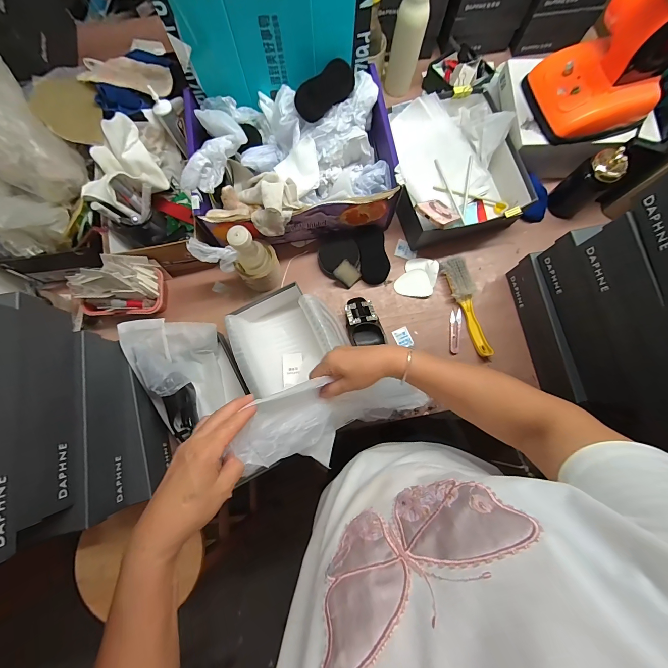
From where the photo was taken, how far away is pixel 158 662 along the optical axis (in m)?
0.259

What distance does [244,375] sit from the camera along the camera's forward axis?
58.7 cm

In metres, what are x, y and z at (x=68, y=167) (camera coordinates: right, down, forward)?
(-0.515, -0.322, 0.604)

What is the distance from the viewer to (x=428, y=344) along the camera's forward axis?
687 mm

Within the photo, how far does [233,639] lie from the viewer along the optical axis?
112.5cm

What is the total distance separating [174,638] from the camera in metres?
0.279

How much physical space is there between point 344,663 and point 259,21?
2.718ft

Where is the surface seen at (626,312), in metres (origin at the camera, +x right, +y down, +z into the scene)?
(0.414, -0.031, 0.441)

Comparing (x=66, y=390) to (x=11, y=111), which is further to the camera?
(x=11, y=111)

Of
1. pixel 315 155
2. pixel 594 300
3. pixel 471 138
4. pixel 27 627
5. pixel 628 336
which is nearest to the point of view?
pixel 628 336

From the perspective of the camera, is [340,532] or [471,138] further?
[471,138]

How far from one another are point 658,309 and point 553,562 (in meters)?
0.388

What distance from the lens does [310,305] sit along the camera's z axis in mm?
604

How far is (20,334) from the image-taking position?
1.344ft

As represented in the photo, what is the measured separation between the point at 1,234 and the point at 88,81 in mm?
364

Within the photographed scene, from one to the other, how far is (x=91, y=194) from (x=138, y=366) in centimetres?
34.5

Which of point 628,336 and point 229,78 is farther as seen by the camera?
point 229,78

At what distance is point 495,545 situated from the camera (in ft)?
0.717

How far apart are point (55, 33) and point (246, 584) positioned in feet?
5.758

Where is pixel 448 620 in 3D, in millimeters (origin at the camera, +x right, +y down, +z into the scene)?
(74, 186, 201)

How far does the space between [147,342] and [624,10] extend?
1.071 metres

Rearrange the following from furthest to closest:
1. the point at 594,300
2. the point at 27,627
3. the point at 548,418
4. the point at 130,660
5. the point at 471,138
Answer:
the point at 27,627, the point at 471,138, the point at 594,300, the point at 548,418, the point at 130,660

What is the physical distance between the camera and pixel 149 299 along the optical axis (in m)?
0.654
